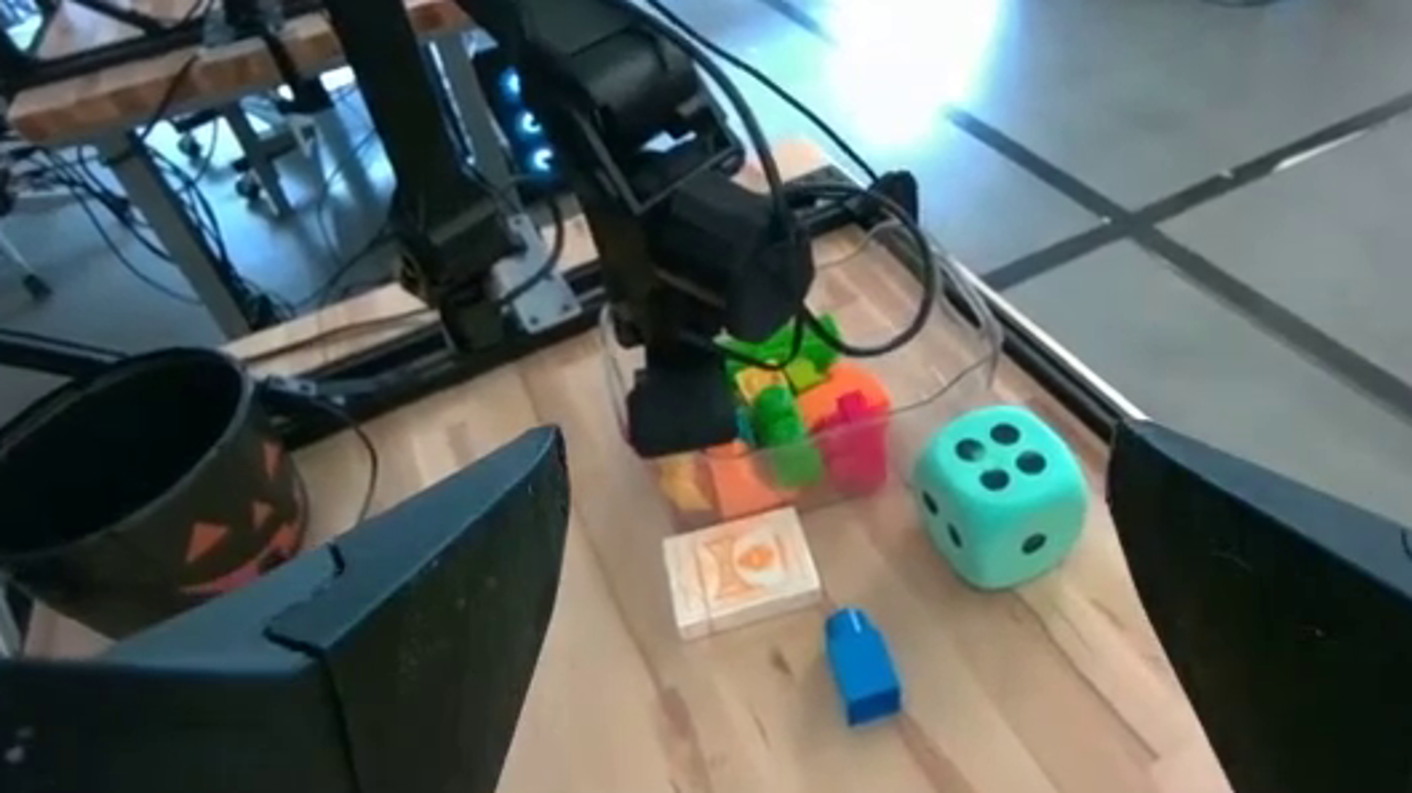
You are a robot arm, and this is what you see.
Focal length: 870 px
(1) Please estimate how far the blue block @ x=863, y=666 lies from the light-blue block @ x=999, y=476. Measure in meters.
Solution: about 0.134 m
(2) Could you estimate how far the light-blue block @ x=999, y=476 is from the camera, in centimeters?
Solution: about 51.4 cm
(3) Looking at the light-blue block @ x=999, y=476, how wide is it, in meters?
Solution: about 0.101 m
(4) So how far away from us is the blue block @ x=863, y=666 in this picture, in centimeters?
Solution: about 48.2 cm
